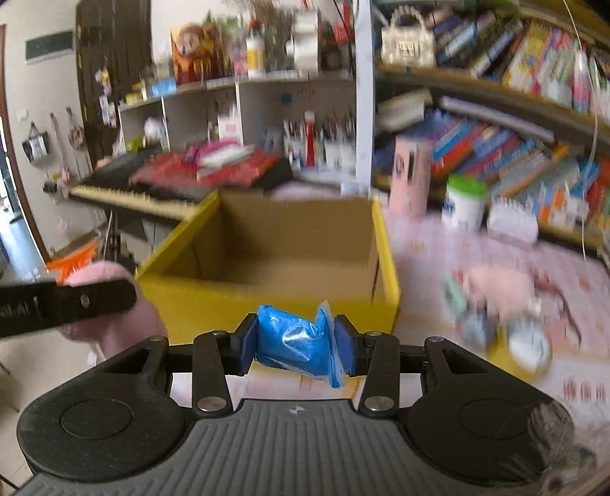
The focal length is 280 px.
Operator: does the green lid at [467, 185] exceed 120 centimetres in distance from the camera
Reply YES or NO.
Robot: NO.
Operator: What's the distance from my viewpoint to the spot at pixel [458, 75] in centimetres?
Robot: 45.3
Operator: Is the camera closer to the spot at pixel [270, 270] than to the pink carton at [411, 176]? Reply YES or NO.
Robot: YES.
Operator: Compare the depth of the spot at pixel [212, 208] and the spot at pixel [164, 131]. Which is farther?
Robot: spot at pixel [164, 131]
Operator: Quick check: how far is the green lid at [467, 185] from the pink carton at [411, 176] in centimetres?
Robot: 12.5
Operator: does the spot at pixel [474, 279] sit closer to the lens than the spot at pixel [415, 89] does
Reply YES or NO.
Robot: YES.
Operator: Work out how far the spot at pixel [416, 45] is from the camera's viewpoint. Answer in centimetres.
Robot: 44.6
